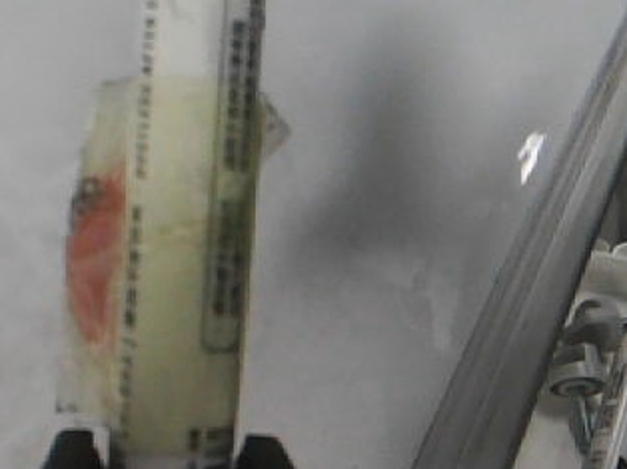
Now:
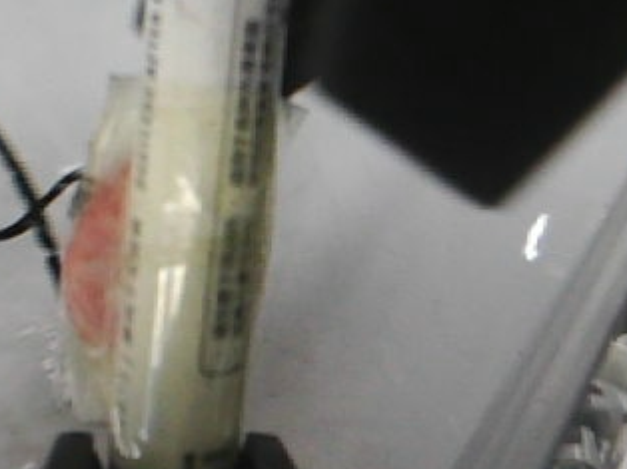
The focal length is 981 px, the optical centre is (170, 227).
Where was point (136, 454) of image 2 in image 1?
moved
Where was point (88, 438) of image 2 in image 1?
on the gripper
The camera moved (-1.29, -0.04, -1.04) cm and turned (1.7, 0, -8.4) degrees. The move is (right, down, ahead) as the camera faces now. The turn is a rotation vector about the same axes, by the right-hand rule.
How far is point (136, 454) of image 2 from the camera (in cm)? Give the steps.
Match in image 1: it moved, so can't triangulate
Estimated depth ~ 9.5 cm
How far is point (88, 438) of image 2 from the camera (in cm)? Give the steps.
Match in image 1: it moves with the camera, so can't triangulate
Estimated depth ~ 10.9 cm
